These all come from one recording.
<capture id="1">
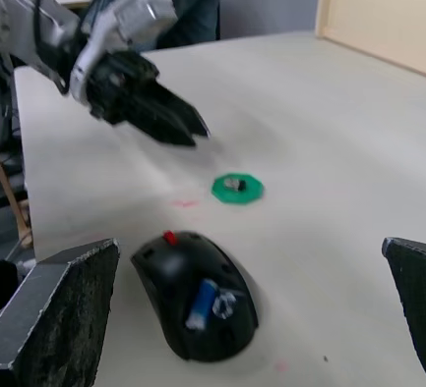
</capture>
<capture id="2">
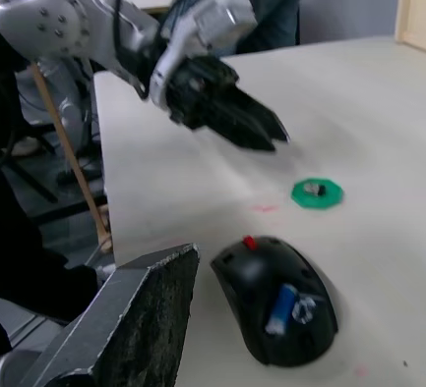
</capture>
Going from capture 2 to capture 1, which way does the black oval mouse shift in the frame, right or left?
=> left
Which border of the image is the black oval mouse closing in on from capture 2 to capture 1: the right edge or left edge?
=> left edge
